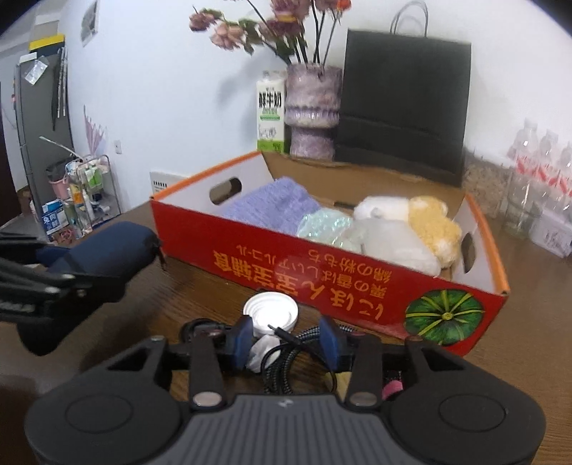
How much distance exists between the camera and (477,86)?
1.192ft

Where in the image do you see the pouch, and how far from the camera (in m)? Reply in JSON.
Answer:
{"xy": [107, 250], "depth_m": 0.161}

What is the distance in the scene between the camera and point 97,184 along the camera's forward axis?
4.194 ft

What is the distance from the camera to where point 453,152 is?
1.279 ft

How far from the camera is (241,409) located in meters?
0.052

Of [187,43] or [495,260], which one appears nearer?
[495,260]

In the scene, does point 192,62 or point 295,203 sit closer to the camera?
point 295,203

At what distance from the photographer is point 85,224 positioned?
146.4 cm

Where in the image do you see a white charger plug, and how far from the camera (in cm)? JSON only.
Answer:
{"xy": [262, 351], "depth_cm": 16.8}

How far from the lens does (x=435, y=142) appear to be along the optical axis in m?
0.402

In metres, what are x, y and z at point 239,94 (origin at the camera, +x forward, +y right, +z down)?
(0.702, -0.148, -0.505)

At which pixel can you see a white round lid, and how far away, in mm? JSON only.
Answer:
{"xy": [270, 309], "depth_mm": 201}

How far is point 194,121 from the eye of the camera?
850mm

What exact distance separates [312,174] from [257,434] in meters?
0.388

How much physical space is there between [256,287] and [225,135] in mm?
742

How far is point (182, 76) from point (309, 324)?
101.1 cm

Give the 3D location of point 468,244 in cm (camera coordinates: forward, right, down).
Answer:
(24.1, 19.7, -1.5)

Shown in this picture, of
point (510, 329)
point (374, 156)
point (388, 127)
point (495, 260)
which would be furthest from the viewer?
point (374, 156)

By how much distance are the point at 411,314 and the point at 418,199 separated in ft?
0.582

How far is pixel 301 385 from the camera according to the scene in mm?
163
